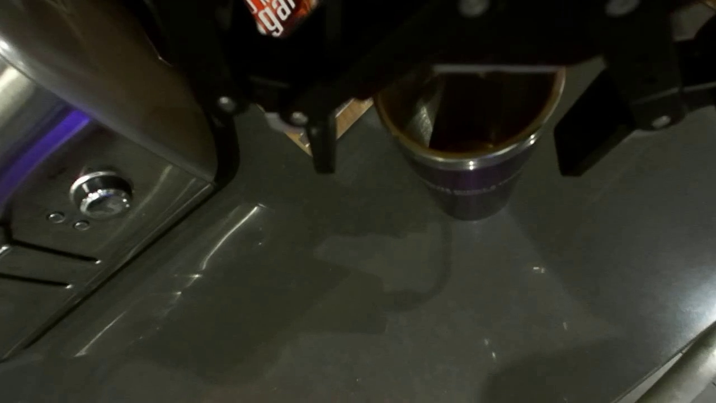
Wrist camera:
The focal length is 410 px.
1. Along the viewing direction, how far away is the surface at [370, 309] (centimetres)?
The depth is 28.2 cm.
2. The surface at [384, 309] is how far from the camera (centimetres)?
Depth: 28.0 cm.
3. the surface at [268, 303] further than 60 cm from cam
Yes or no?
no
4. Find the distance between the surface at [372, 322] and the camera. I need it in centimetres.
Depth: 28.1 cm.
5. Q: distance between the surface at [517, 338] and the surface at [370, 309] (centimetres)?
The distance is about 9.7 cm.
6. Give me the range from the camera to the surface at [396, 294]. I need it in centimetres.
About 28.0 cm.
